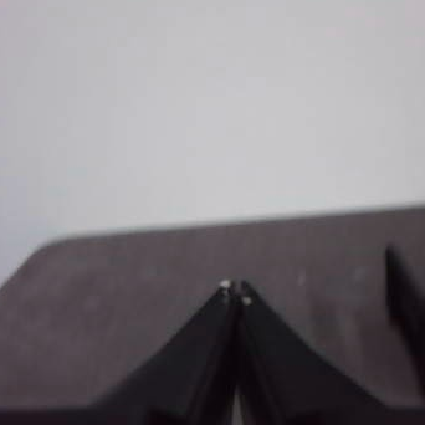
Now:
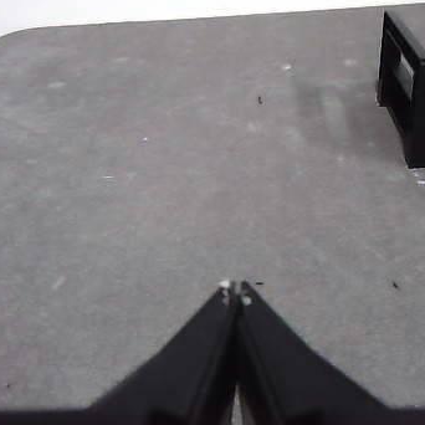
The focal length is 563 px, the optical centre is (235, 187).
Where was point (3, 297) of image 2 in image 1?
out of view
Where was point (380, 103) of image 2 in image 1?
[391, 323]
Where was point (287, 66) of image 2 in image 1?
[301, 279]
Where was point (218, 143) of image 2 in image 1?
hidden
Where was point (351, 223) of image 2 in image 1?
out of view
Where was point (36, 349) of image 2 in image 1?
out of view
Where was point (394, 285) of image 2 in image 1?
out of view
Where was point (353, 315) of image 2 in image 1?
out of view
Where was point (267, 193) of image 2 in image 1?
out of view
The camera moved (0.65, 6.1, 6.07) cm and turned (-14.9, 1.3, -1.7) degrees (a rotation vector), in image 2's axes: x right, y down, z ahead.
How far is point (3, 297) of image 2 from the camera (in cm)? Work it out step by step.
Same point in image 1: out of view, so can't triangulate
Depth ~ 31.2 cm
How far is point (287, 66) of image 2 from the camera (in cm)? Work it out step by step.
Same point in image 1: (301, 279)
Lens distortion: small
With the camera's turn undone = (301, 279) rotated by (14.9, -1.3, 1.7) degrees = (287, 133)
Shift in y = 133 - 66 = 67 px
Pixels from centre = 133 - 187 = -54 px
Depth = (focal length * move down - pixels from centre * move ahead) / shift = (563 * 6.1 - (-54) * 6.07) / 67 = (3434.3 - (-327.78)) / 67 = 3762.08 / 67 = 56.2 cm
